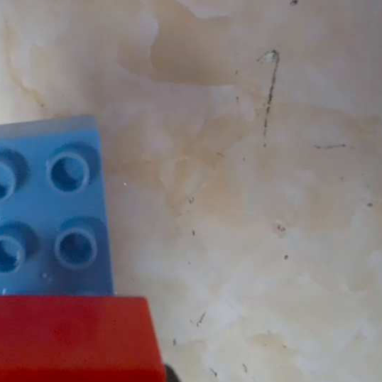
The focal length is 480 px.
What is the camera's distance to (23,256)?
10.5cm

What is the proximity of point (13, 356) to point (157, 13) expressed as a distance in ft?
0.436

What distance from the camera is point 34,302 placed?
9.4 centimetres

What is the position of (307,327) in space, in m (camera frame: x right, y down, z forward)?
(0.044, 0.052, 0.228)

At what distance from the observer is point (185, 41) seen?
183 millimetres

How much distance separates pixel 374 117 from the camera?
0.212 m

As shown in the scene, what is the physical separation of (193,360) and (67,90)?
11.9 cm

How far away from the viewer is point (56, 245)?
107 mm

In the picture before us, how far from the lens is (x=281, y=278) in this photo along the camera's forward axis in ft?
0.718

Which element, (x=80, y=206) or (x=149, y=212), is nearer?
(x=80, y=206)

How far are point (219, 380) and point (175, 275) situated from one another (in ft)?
0.161

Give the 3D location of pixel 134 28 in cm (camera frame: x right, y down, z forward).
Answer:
(-2.2, -5.8, 17.6)

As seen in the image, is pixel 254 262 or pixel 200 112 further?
pixel 254 262

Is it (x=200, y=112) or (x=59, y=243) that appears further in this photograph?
(x=200, y=112)

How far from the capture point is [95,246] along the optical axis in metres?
0.111

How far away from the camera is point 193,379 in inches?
8.66

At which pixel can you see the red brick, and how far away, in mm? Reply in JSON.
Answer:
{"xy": [66, 380], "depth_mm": 80}

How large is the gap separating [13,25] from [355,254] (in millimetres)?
164
